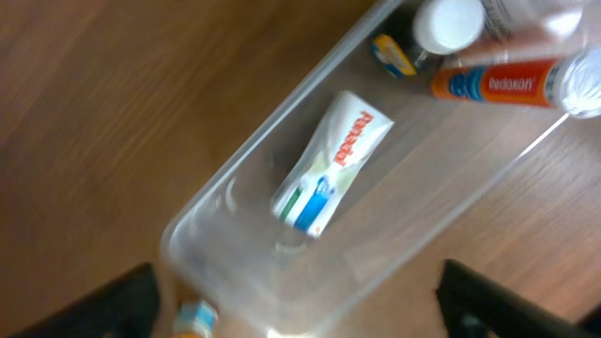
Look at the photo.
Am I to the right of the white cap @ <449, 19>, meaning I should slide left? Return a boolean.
false
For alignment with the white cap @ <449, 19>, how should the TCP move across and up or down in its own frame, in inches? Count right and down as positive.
(3.1, -2.9)
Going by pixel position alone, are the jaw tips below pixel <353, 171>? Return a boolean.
true
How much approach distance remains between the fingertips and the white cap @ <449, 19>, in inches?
4.3
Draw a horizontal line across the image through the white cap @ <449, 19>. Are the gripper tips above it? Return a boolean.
false
